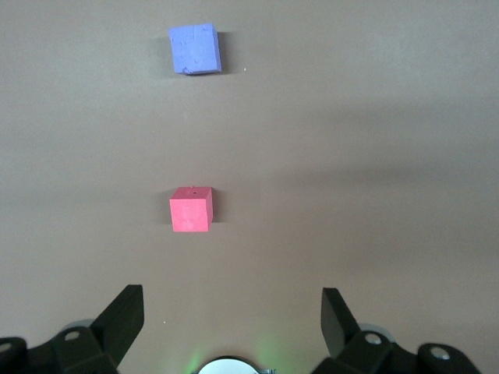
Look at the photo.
What depth would a depth sensor at the camera report for the purple-blue cube at (x=195, y=42) (inches)?
Roughly 16.3 inches.
Set the gripper width for the purple-blue cube at (x=195, y=42): how wide is it (inches)?
Looks like 2.5 inches.
From the camera, how far is the red-pink cube at (x=191, y=202) (inches)?
It's about 19.4 inches away.
